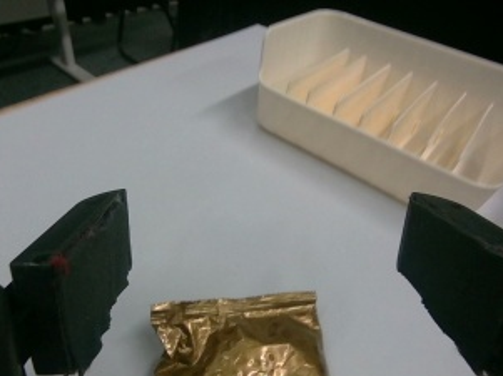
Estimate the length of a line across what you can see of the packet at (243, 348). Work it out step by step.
Physical span ≈ 8.3 cm
Edges: (162, 353), (321, 345)
Span in pixels = sqrt((321 - 162)^2 + (353 - 345)^2) = 159 px
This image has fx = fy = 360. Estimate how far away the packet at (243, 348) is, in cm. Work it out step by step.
Depth = focal length * physical span / span in pixels = 360 * 8.3 / 159 = 18.8 cm
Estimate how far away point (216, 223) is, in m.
0.271
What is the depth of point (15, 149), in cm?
30.4
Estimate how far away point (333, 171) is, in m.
0.335
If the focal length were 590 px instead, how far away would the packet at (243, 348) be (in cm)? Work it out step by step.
Depth = focal length * physical span / span in pixels = 590 * 8.3 / 159 = 30.8 cm
